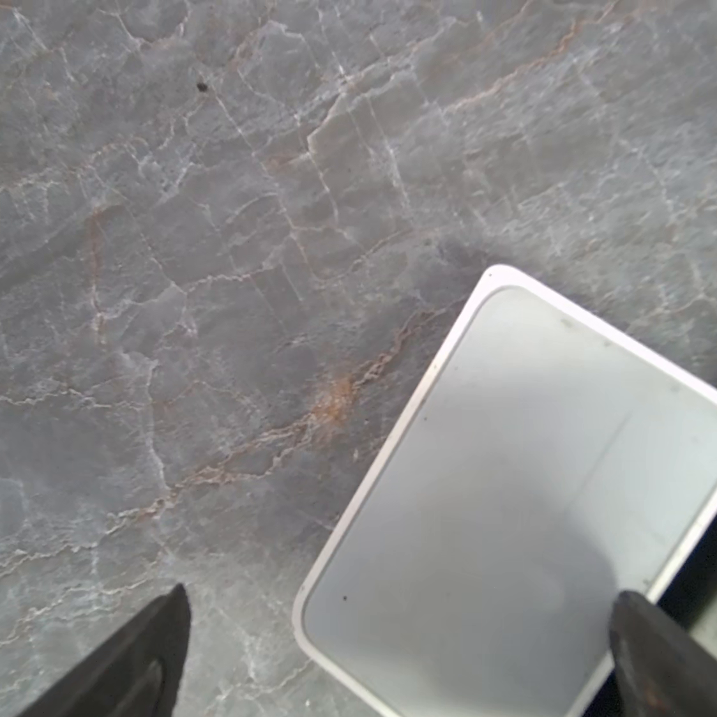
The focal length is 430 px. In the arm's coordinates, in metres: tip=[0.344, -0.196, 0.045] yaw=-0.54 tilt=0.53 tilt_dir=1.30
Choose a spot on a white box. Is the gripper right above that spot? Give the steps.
White box: pixel (516, 505)
Spot straight below the gripper: (392, 596)
Error right in the picture ≈ 0.030 m
Error up in the picture ≈ 0.022 m
Picture right, in the arm's axes = (cos(yaw), sin(yaw)) = (cos(-0.54), sin(-0.54)) = (0.858, -0.514)
Picture up, in the arm's axes = (-sin(yaw), cos(yaw)) = (0.514, 0.858)
Move = error right × picture right + error up × picture up = 0.030 × (0.858, -0.514) + 0.022 × (0.514, 0.858) = (0.037, 0.003) m
Goal = tip + move = (0.344, -0.196) + (0.037, 0.003) = (0.381, -0.193) m
Length of the move = √(0.037² + 0.003²) = 0.037 m
Lined up (within 0.02 m)? 0.037 ≥ 0.02, so no
